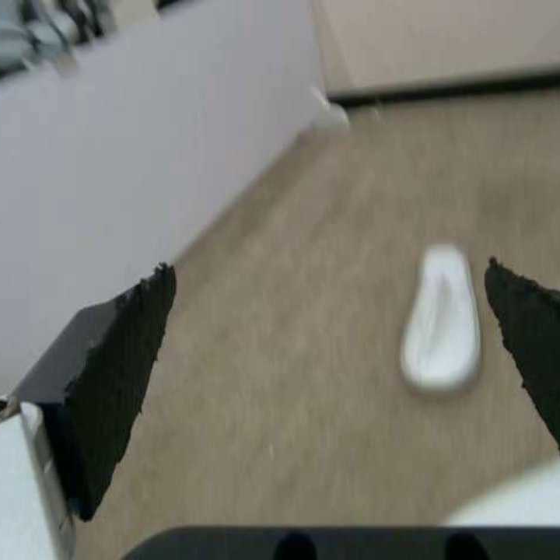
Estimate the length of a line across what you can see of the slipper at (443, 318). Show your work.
True span ≈ 10.2 cm
Edge pixels: (408, 318), (478, 318)
Apparent span = 478 - 408 = 70 px
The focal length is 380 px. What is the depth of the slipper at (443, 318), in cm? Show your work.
Depth = focal length * true span / apparent span = 380 * 10.2 / 70 = 55.4 cm
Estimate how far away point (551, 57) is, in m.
1.024
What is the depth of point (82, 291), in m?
0.798
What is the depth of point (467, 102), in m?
1.166
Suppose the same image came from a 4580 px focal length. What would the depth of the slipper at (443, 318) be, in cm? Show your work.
Depth = focal length * true span / apparent span = 4580 * 10.2 / 70 = 667.4 cm
